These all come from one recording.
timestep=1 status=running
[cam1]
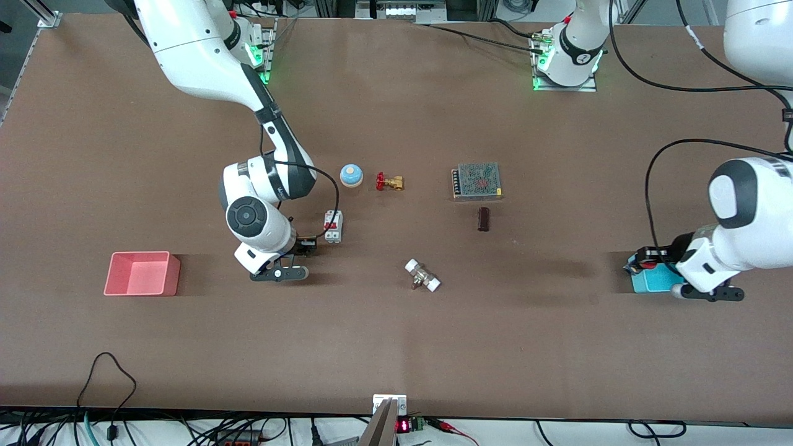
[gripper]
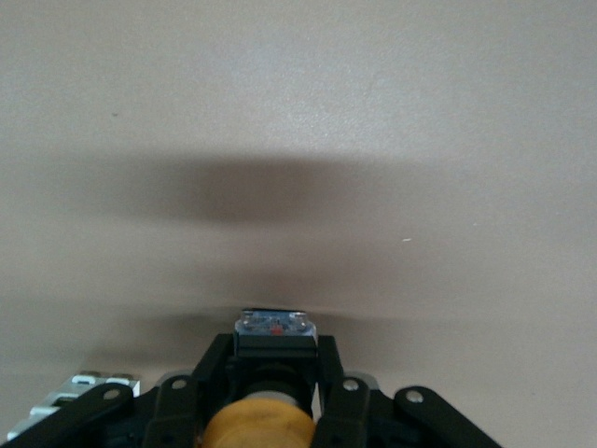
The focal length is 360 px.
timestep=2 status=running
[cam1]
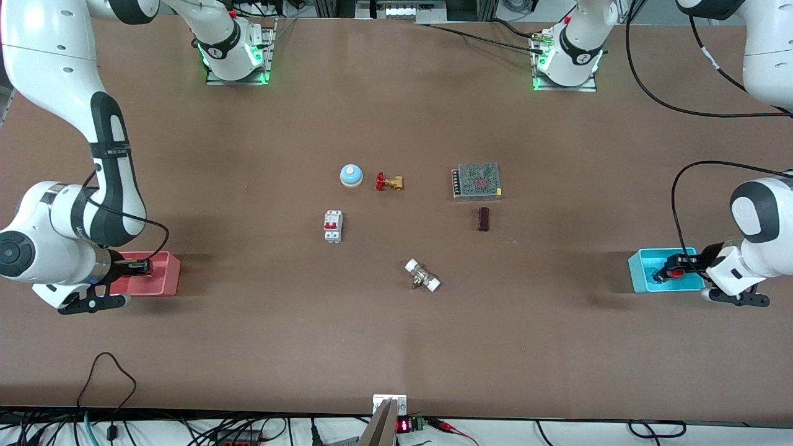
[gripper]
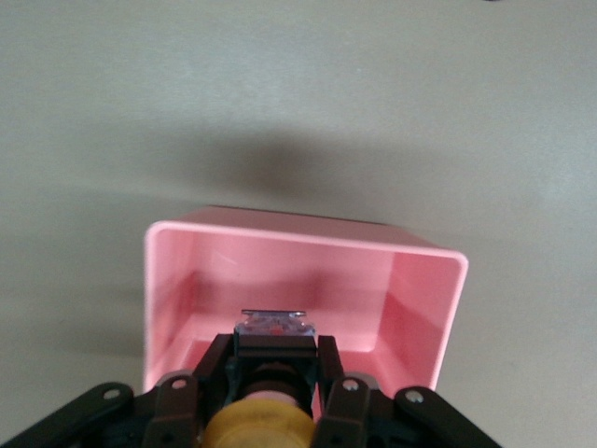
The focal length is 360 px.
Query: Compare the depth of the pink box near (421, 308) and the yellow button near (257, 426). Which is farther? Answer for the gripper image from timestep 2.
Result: the pink box
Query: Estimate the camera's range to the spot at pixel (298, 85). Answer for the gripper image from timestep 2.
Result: 0.211 m
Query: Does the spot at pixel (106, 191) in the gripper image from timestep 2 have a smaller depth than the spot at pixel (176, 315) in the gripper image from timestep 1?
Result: no
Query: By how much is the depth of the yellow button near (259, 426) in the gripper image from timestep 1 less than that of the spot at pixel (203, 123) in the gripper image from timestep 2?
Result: 0.107 m
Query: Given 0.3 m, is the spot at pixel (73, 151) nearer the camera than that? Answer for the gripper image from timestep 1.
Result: yes
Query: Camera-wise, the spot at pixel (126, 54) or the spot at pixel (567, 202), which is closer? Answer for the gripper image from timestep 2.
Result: the spot at pixel (126, 54)
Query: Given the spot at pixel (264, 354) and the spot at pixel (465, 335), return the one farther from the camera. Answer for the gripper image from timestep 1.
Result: the spot at pixel (465, 335)
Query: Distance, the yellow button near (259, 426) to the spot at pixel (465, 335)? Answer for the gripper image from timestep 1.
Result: 0.128 m
